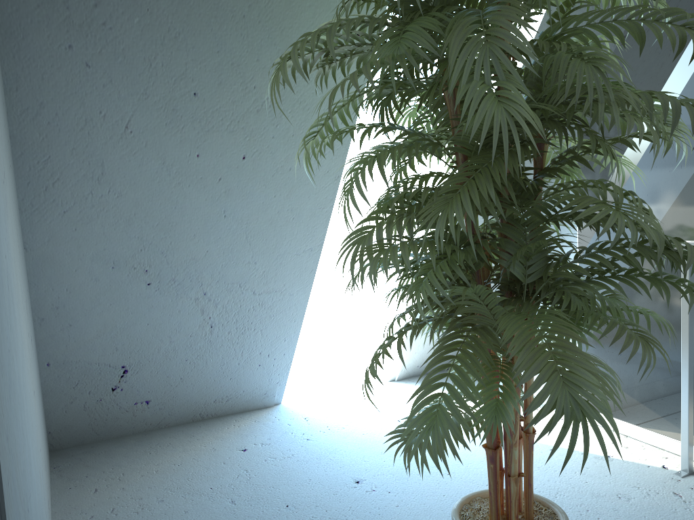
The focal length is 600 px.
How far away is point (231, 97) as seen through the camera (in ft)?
6.37

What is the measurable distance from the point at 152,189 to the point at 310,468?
1255mm

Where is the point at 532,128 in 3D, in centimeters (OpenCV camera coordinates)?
(39, -28, 126)

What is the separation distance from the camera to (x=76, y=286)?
86.0 inches

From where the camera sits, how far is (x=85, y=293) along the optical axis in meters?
2.22

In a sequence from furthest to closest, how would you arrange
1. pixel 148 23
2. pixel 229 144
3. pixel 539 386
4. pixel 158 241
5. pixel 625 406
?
pixel 625 406 → pixel 158 241 → pixel 229 144 → pixel 148 23 → pixel 539 386

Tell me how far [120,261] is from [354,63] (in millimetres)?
1095

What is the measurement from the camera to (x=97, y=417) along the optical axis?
270cm

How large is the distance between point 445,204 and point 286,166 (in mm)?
1113

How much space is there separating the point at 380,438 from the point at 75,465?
1.32 metres

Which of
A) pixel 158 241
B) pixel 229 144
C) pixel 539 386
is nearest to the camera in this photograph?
pixel 539 386

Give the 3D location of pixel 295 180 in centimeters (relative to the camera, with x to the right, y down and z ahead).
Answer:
(-19, -30, 227)

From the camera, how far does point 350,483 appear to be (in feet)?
7.45

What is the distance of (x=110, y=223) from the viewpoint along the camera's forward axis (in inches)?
81.5

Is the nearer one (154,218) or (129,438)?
(154,218)

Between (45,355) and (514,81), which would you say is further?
(45,355)

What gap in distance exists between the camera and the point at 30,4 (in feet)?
5.08

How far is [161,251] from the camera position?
88.0 inches

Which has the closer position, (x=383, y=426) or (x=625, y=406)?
(x=625, y=406)

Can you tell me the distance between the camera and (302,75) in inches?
48.4

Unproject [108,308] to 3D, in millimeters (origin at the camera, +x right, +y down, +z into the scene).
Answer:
(-919, 186, 2313)

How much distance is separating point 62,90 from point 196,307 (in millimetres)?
1055

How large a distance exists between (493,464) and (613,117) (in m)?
0.86
